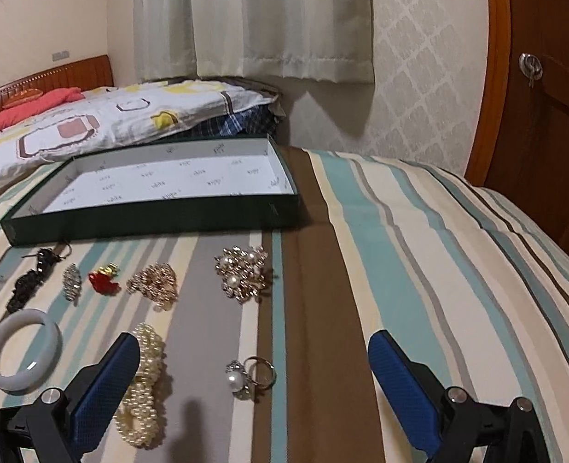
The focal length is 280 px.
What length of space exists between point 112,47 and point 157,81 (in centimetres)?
134.1

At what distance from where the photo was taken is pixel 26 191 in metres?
0.329

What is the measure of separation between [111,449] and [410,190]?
420 millimetres

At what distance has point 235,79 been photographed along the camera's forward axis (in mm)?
1083

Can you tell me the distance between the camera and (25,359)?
114mm

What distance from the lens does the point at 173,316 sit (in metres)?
0.168

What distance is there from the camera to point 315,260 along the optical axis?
0.226 metres

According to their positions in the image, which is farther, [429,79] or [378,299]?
[429,79]

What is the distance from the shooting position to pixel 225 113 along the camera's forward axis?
885 mm

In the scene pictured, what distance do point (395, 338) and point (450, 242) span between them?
0.528ft

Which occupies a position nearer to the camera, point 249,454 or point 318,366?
point 249,454

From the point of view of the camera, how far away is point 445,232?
285 mm

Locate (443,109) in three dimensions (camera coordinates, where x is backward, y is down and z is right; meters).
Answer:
(-0.658, -0.353, 0.457)

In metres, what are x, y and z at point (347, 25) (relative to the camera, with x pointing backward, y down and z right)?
(-0.649, -0.600, 0.201)

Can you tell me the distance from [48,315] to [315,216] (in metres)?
0.256

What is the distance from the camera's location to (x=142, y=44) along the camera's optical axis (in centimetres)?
126.7

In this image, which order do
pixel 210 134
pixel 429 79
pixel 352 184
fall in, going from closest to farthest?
1. pixel 352 184
2. pixel 429 79
3. pixel 210 134

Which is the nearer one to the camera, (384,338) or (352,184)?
(384,338)

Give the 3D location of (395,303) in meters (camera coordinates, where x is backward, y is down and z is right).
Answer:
(-0.192, 0.050, 0.082)

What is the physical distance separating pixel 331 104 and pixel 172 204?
32.64 inches

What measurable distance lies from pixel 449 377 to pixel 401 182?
11.86 inches

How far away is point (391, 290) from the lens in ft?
0.663

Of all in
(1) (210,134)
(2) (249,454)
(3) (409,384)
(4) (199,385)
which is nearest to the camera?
(3) (409,384)
